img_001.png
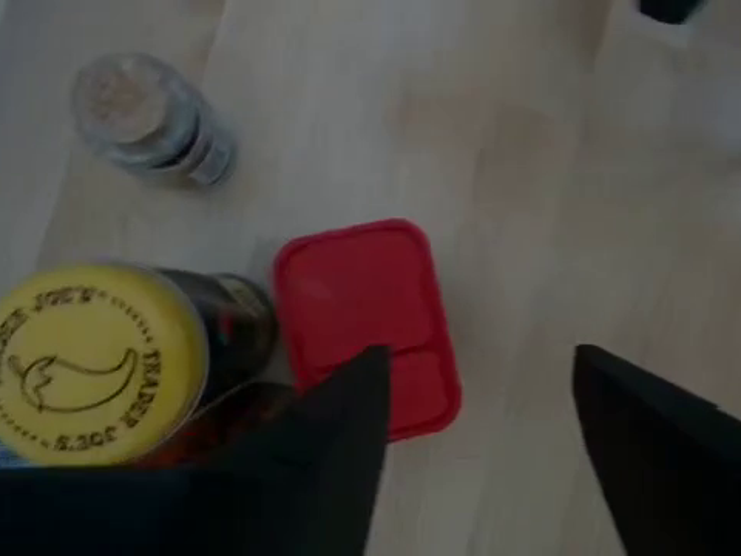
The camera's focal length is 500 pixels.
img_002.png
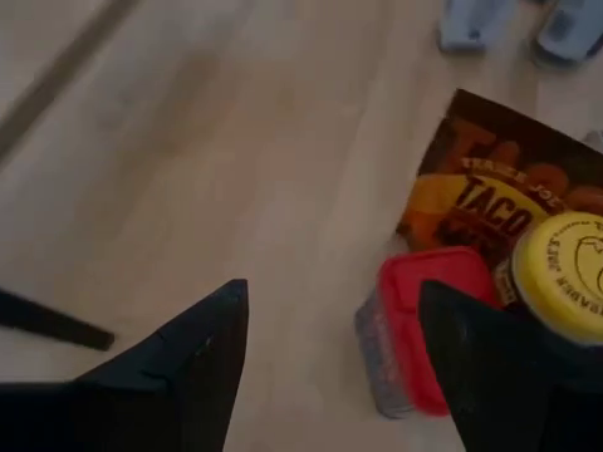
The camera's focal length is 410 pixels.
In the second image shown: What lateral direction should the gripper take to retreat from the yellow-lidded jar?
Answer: left
